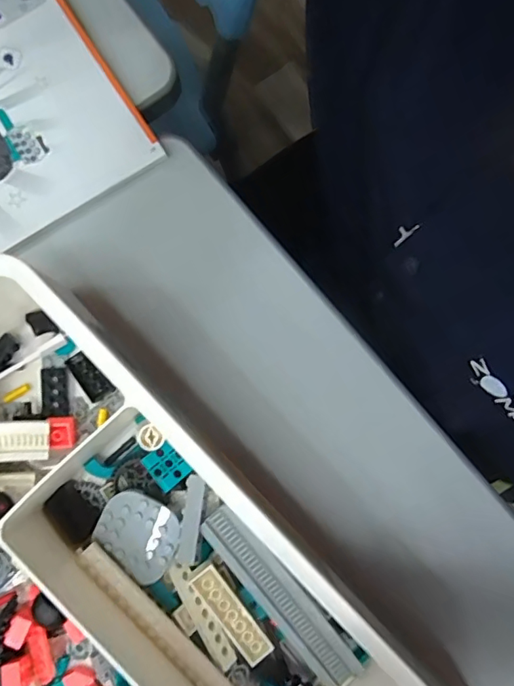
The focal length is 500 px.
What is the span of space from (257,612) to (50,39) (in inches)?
16.02

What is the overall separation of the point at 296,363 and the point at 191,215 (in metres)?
0.131

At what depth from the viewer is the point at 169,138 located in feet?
1.152

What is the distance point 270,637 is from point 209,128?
1.920 feet

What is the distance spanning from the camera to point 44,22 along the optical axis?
13.90 inches

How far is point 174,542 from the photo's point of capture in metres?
0.281

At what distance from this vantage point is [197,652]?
284 mm

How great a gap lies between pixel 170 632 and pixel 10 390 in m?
0.175

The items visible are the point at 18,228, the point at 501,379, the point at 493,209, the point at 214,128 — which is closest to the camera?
the point at 493,209

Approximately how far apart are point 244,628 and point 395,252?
233mm

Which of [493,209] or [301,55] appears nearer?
[493,209]

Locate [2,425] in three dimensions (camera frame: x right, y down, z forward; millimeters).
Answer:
(-147, 48, 287)

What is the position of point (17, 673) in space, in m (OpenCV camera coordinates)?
(-0.135, 0.187, 0.280)

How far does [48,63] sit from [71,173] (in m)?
0.085

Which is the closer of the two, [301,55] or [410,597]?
[410,597]

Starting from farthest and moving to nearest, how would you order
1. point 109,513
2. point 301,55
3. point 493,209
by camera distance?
point 301,55
point 109,513
point 493,209

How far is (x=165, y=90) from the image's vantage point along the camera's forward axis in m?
0.362

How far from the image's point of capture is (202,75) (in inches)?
24.13

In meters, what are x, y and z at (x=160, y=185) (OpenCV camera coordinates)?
(-0.068, -0.111, 0.350)

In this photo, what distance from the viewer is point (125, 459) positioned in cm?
30.5

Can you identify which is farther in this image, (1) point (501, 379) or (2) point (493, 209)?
(1) point (501, 379)

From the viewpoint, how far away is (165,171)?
1.144 feet

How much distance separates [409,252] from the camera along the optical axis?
27.5 centimetres
